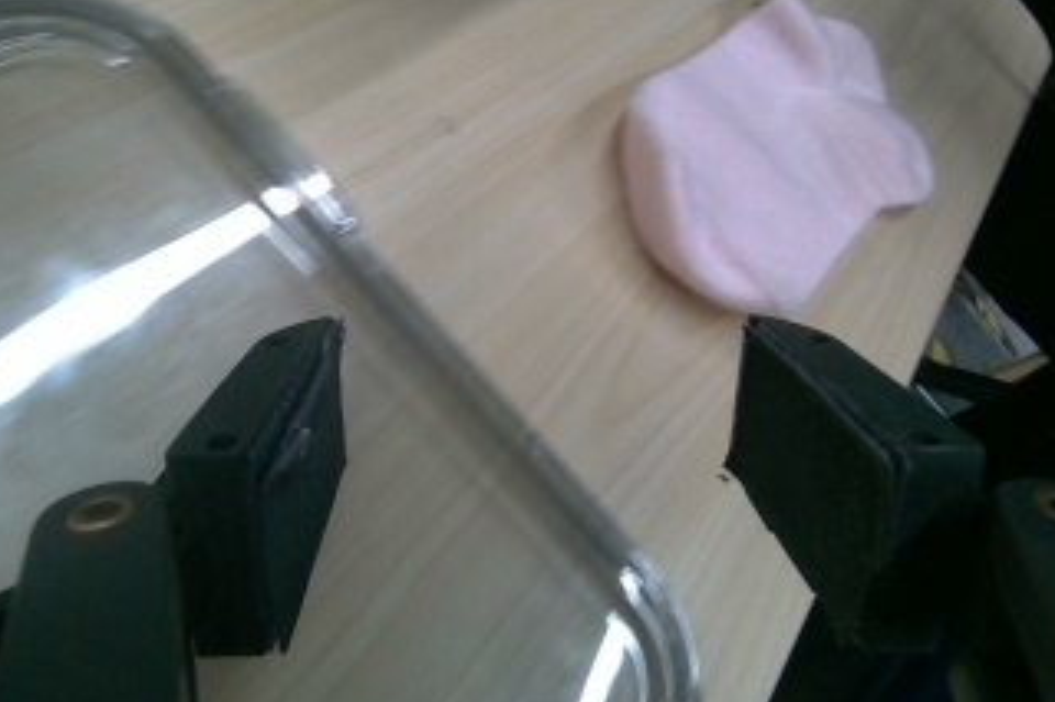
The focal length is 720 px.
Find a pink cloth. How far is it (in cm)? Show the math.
Position in the image: (769, 149)
Endpoints: (685, 64), (846, 243)
Apparent size = sqrt((846 - 685)^2 + (243 - 64)^2) = 241 px
Actual size ≈ 7.7 cm
Depth = focal length * actual size / apparent size = 720 * 7.7 / 241 = 23.0 cm
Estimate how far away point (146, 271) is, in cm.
13.2
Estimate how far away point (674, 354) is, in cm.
18.8
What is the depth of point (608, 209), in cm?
19.5
